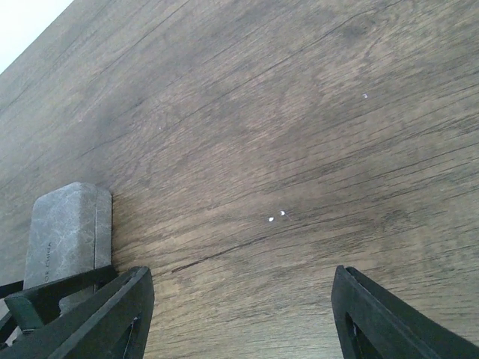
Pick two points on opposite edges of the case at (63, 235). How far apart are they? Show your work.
Real size ≈ 6.8 cm
Edge pixels: (30, 235), (111, 235)
Apparent size = 111 - 30 = 81 px
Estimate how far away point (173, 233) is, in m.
0.212
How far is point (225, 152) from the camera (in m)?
0.206
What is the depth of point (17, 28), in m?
0.446
